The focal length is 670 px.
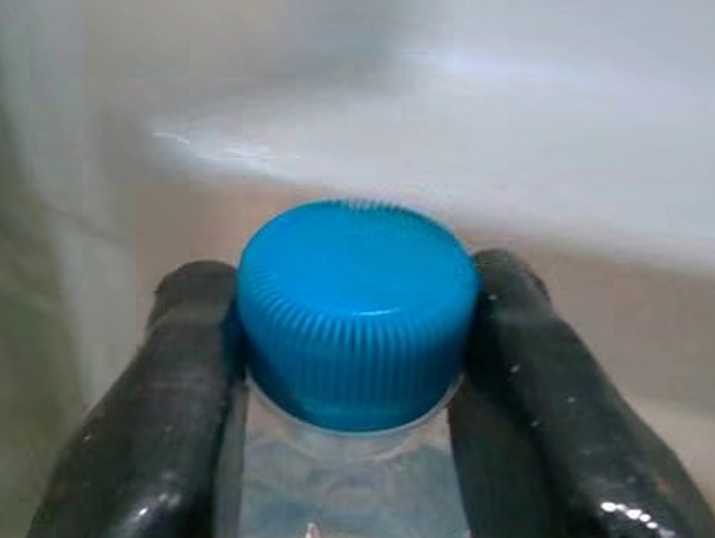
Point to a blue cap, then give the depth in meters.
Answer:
(357, 309), 0.076 meters

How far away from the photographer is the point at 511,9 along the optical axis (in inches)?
7.28

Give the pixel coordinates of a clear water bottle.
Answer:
(360,532)

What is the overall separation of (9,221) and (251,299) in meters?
0.363

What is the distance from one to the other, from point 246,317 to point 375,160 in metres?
0.096

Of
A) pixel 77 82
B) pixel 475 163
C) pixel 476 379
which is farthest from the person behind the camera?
pixel 77 82

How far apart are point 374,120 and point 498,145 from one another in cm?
3.4

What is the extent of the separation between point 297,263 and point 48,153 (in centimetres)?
27.1

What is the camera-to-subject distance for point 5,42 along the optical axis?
0.291m

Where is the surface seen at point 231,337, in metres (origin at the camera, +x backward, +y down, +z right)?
(-0.076, 0.008, -0.015)

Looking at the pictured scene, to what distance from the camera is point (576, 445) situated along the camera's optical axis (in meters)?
0.064

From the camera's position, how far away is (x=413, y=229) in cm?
9.1

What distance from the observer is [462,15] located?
0.189 m

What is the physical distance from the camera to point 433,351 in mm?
78

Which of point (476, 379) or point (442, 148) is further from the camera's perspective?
point (442, 148)

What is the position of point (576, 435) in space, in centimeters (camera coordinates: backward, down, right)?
(-6.4, 1.6, 2.0)

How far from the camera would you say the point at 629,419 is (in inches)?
2.63

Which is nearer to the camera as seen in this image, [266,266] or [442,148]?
[266,266]

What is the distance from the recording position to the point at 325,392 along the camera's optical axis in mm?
78
